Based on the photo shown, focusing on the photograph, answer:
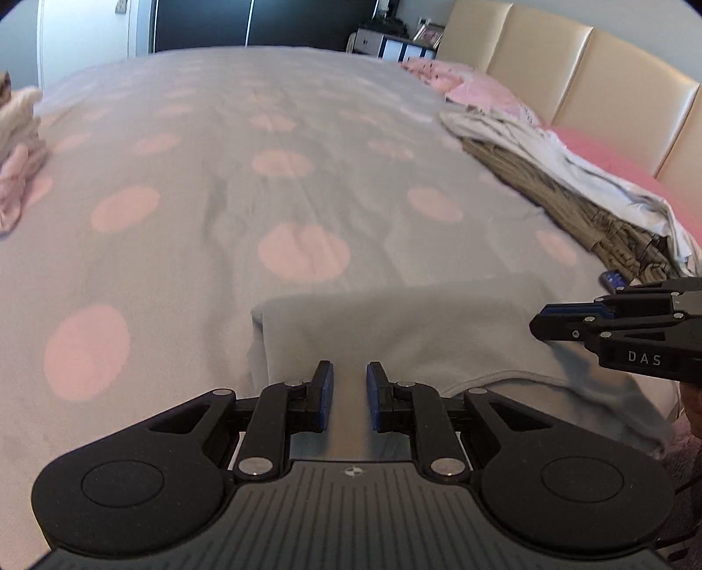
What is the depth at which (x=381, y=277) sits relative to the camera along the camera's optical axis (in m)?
0.249

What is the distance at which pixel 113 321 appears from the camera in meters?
0.170

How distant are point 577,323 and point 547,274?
0.173 m

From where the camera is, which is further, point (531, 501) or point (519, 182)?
point (519, 182)

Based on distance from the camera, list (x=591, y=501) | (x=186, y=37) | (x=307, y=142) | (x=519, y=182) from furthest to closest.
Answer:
(x=186, y=37) → (x=519, y=182) → (x=307, y=142) → (x=591, y=501)

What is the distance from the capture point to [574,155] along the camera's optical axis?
1.620 feet

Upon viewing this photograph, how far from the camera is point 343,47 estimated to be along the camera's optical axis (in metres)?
1.879

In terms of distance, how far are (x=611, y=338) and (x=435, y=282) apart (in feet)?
0.496

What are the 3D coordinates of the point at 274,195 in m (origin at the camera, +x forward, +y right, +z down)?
(0.294, -0.074, -0.092)

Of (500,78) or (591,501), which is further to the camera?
(500,78)

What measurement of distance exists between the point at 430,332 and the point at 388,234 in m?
0.137

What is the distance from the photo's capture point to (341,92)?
0.644m

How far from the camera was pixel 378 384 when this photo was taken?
11.4 cm

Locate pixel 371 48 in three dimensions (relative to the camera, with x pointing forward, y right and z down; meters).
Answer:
(1.493, 0.104, -1.393)

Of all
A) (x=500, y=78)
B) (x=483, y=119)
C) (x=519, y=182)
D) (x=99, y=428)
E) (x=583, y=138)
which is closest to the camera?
(x=99, y=428)

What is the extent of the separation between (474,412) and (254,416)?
0.061 meters

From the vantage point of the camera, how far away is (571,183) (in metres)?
0.451

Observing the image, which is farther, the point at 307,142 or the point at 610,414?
the point at 307,142

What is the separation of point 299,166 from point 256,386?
26.1 centimetres

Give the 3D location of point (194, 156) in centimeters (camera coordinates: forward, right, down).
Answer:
(32.1, -18.3, -15.6)

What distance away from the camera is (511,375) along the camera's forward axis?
175mm

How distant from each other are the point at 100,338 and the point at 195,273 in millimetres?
83

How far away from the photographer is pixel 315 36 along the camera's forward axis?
1.777 metres
